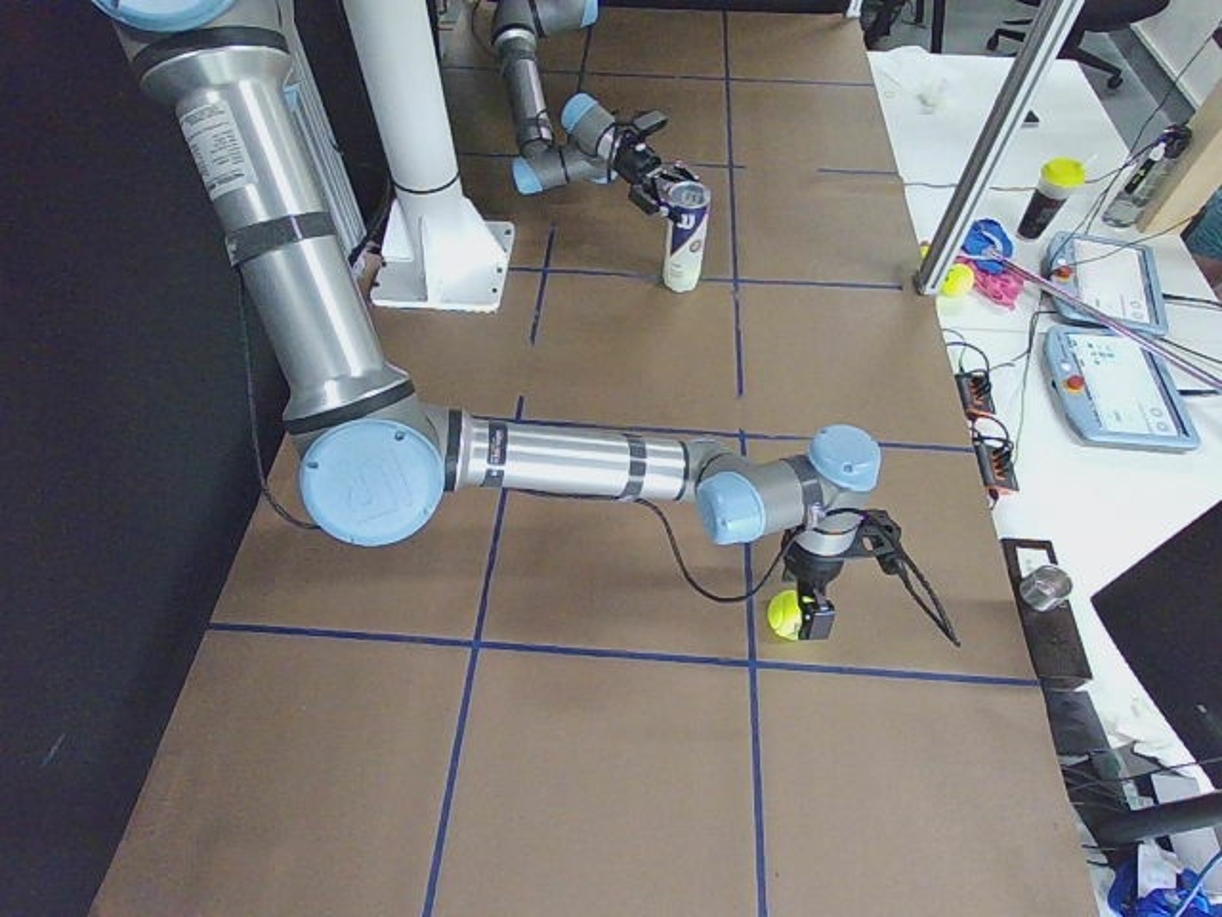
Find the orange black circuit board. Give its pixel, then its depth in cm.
(974, 386), 138.1 cm
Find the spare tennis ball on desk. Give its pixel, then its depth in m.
(957, 279), 1.545 m
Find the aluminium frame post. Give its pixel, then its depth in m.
(1045, 31), 1.023 m
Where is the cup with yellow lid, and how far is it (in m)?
(1058, 176), 1.562 m
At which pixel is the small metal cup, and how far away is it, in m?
(1047, 587), 1.083 m
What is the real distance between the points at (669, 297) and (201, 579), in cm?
99.3
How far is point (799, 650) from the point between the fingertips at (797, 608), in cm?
7.8
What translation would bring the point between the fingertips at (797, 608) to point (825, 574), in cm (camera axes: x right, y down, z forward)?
0.3, -7.0, -12.1
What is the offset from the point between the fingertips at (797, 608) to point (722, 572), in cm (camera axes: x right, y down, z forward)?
-8.7, -3.2, 10.6
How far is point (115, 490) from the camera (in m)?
0.940
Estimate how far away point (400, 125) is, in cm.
117.0
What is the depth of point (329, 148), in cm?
126.3
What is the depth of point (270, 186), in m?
0.559
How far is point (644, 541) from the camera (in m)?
1.115
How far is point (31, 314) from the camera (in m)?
0.765
